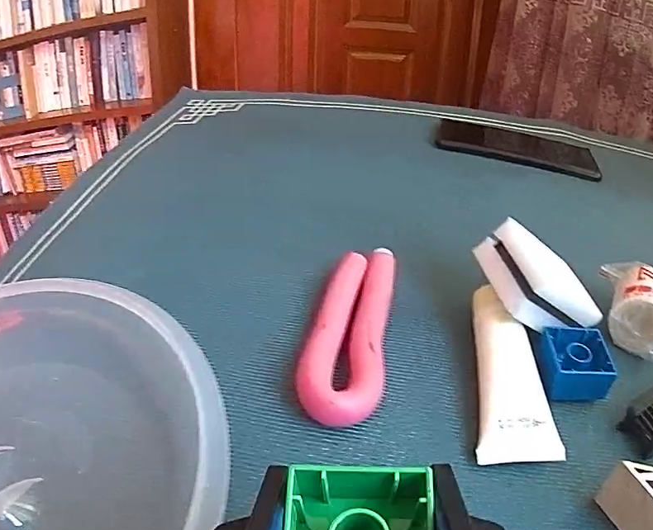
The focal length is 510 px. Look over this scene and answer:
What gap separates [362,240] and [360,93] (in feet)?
3.662

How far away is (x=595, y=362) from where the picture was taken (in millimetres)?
218

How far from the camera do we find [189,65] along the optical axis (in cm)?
132.1

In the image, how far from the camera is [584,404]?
0.216 m

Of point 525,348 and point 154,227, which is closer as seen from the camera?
point 525,348

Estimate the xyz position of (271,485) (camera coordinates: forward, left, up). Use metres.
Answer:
(0.099, 0.012, -0.046)

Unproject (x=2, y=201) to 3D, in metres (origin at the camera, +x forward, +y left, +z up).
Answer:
(1.376, 1.026, 0.243)

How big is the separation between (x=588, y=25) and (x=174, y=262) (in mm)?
757

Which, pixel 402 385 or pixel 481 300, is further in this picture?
pixel 481 300

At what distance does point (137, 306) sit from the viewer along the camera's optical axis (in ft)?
0.736

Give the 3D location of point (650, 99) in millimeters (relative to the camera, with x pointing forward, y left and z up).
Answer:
(709, -539, 309)

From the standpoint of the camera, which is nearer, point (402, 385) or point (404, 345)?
point (402, 385)

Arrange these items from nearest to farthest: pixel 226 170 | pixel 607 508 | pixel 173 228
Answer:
pixel 607 508 → pixel 173 228 → pixel 226 170

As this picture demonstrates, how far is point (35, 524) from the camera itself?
0.159m

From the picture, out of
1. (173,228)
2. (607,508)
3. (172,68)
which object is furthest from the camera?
(172,68)

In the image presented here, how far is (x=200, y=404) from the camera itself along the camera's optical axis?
0.176m

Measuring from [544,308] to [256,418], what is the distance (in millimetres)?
142

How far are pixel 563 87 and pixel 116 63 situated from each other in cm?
106.1

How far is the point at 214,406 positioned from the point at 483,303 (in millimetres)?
145

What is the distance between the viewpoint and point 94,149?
1.321 metres

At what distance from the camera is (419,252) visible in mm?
320

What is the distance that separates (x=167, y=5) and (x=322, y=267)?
1.136m

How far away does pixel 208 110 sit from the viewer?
0.568 m
